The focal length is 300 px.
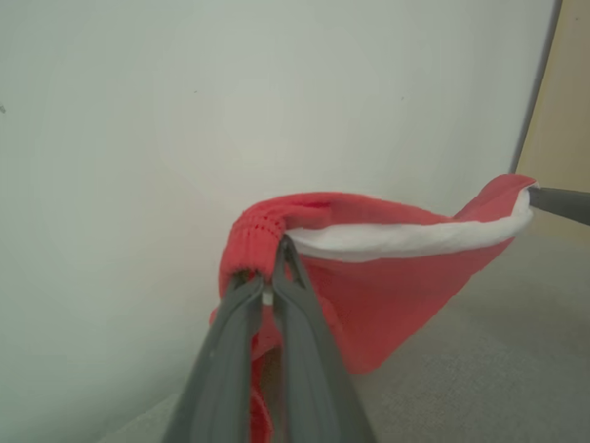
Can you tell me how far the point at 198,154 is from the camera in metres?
0.347

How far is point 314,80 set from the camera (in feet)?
1.452

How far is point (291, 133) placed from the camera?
0.438 m

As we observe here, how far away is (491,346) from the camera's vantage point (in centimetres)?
32.3

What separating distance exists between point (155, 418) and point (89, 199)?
0.226m

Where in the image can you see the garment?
(381, 282)

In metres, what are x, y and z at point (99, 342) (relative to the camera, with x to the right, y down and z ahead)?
(-0.225, 0.140, 0.316)

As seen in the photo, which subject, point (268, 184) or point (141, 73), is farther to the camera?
point (268, 184)

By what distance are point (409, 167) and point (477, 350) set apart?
1.509ft

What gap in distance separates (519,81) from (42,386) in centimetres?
137.3

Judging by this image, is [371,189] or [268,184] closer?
[268,184]

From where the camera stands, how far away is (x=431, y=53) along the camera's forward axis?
62.8 cm

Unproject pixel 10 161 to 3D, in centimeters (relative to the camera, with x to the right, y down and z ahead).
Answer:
(-24.0, -5.2, 22.7)

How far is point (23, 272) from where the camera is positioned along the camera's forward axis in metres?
0.251

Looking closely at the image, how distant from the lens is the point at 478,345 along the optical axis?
324mm

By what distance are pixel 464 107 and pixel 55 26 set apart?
856mm

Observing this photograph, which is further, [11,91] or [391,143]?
[391,143]

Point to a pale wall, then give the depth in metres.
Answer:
(115, 154), 0.285 metres

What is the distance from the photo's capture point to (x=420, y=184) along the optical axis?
0.753 meters
